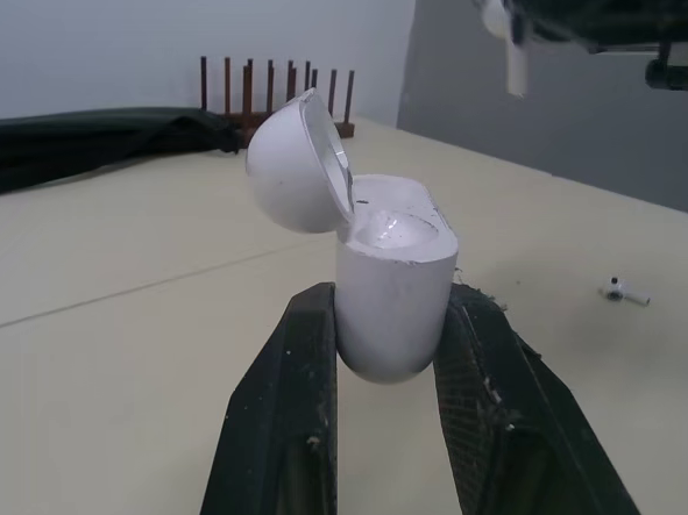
How far is the earbud case seen at column 394, row 297 from me, looking through this camera?
(A) 3.9 cm
(B) 7.4 cm
(B)
For the log: distance between the surface at column 352, row 292 and the earbud case seen at column 394, row 297, in centimeters?
0.8 cm
What is the depth value of the surface at column 448, row 429?
(A) 3.6 cm
(B) 7.7 cm
(B)
Assess if the surface at column 211, row 266 is at a larger distance from the camera than the surface at column 419, row 360.
(A) No
(B) Yes
(B)
How much is the distance from the surface at column 448, row 429 to the surface at column 330, row 305?
(A) 0.6 cm
(B) 1.4 cm
(C) 3.0 cm
(C)
What's the z-distance of the surface at column 352, row 292 from the camera?
(A) 7.8 cm
(B) 3.8 cm
(A)
I'm wondering how far the surface at column 211, row 266 is from the surface at column 169, row 278.
(A) 3.0 cm
(B) 11.1 cm
(C) 1.5 cm
(D) 5.7 cm
(A)
Farther one, the surface at column 169, row 278 or the surface at column 330, row 305?
(A) the surface at column 169, row 278
(B) the surface at column 330, row 305
(A)
